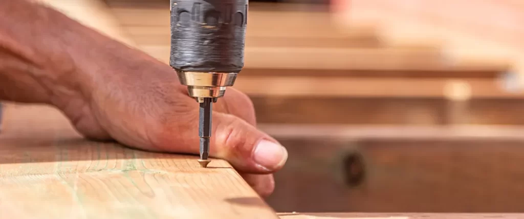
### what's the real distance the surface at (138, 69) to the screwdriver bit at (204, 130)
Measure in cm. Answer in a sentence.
distance from the surface at (138, 69) to the screwdriver bit at (204, 130) is roughly 10.5 cm

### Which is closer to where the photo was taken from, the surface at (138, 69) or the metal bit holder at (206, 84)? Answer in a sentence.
Of the surface at (138, 69) and the metal bit holder at (206, 84), nearest the camera position is the metal bit holder at (206, 84).

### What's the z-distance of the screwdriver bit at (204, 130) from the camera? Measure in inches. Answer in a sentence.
The camera is separated from the screwdriver bit at (204, 130) by 19.7 in.

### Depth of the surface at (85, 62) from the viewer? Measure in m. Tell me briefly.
The surface at (85, 62) sits 0.604 m from the camera.

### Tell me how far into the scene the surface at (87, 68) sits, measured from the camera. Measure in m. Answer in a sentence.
The camera is separated from the surface at (87, 68) by 0.604 m.

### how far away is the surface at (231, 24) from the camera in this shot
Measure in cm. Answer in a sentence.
The range from the camera to the surface at (231, 24) is 47.1 cm.

